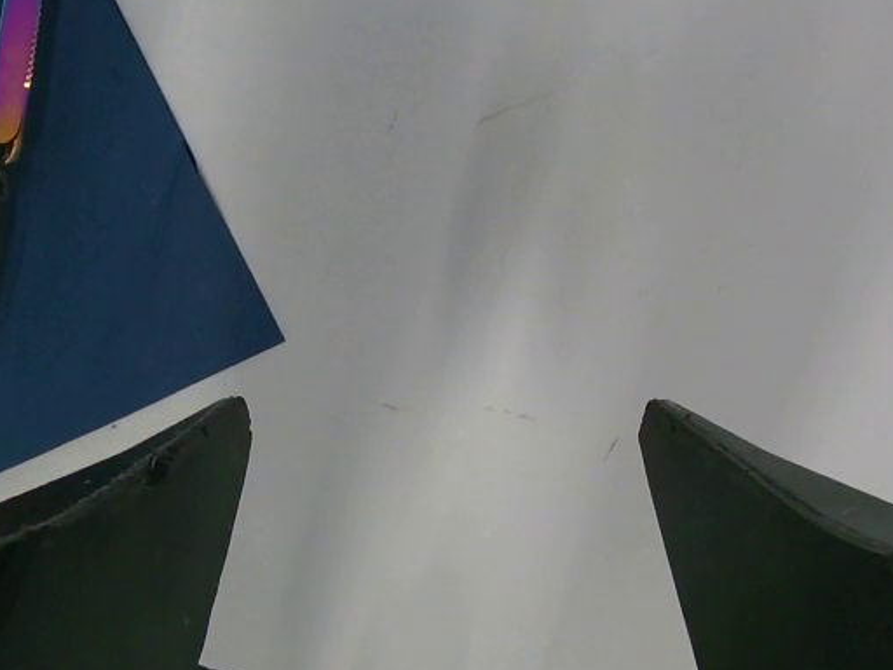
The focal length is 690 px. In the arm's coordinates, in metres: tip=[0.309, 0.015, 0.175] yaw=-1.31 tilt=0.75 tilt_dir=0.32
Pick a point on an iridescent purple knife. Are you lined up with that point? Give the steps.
Iridescent purple knife: pixel (13, 65)
Spot straight below the gripper: (471, 321)
Gap right in the picture ≈ -0.196 m
Gap up in the picture ≈ 0.113 m
Picture right, in the arm's axes = (cos(yaw), sin(yaw)) = (cos(-1.31), sin(-1.31)) = (0.258, -0.966)
Picture up, in the arm's axes = (-sin(yaw), cos(yaw)) = (0.966, 0.258)
Move = gap right * picture right + gap up * picture up = -0.196 * (0.258, -0.966) + 0.113 * (0.966, 0.258) = (0.059, 0.218) m
Goal = tip + move = (0.309, 0.015) + (0.059, 0.218) = (0.368, 0.233) m
Length of the move = sqrt(0.059^2 + 0.218^2) = 0.226 m
Lined up (within 0.02 m)? 0.226 >= 0.02, so no
